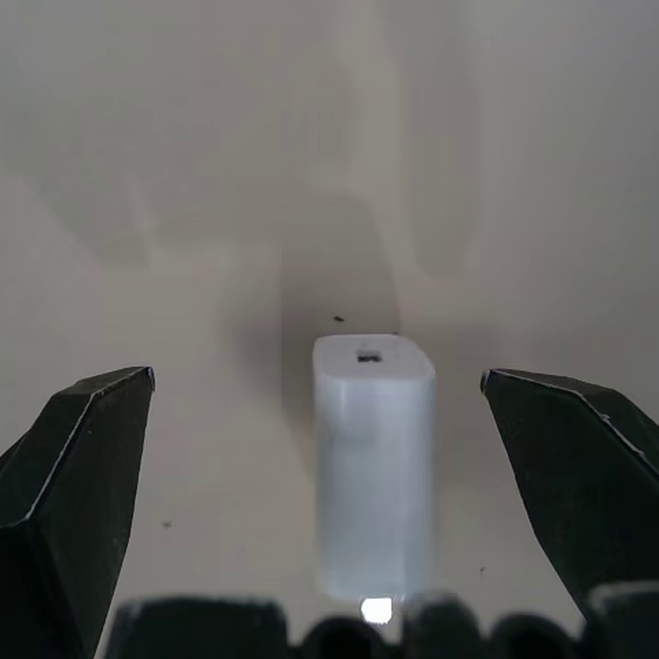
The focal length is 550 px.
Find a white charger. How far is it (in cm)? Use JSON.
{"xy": [375, 466], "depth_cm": 10.7}
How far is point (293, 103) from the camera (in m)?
0.126
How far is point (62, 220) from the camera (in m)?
0.135
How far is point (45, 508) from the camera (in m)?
0.061
